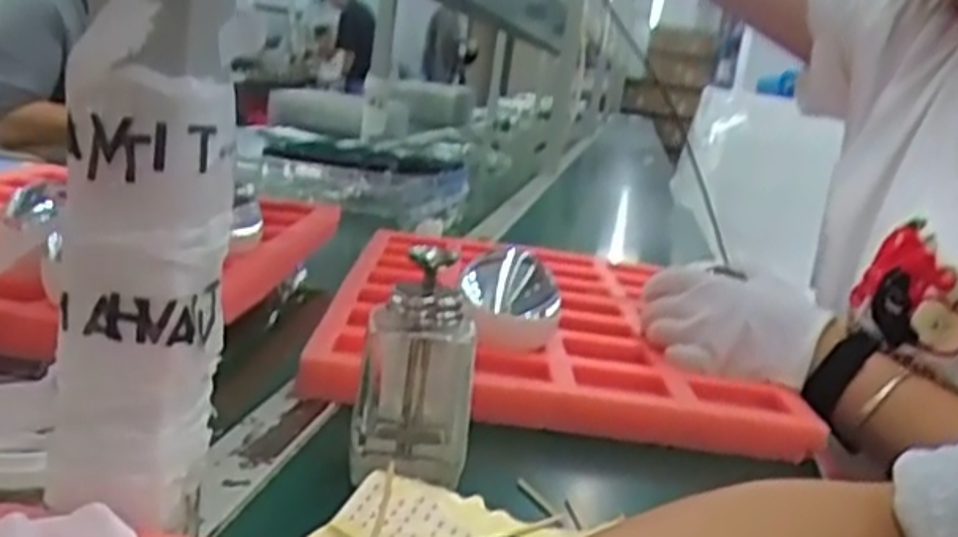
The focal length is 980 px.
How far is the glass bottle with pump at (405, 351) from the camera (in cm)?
51.4
